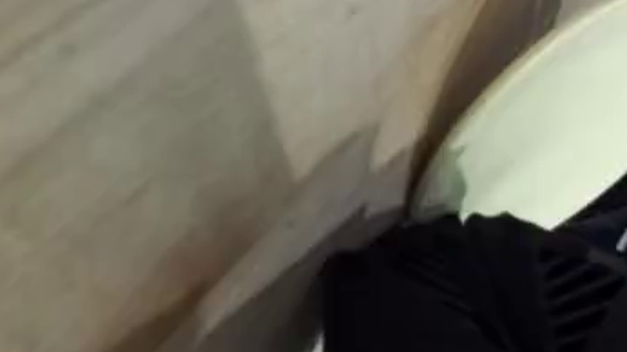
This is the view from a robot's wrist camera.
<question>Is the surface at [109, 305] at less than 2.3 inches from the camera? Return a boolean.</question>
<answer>false</answer>
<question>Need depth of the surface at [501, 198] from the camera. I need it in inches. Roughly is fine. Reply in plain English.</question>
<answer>It's about 8 inches away.</answer>
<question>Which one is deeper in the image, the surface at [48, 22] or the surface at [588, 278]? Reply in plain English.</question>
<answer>I'd go with the surface at [588, 278].</answer>
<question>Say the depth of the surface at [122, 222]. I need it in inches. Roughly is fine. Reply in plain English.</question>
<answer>Around 3 inches.</answer>
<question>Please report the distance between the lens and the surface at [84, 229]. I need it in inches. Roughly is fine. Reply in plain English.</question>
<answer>Roughly 3 inches from the viewpoint.</answer>
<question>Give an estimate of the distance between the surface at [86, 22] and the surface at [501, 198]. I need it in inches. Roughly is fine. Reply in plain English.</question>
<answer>Straight line: 6 inches.</answer>
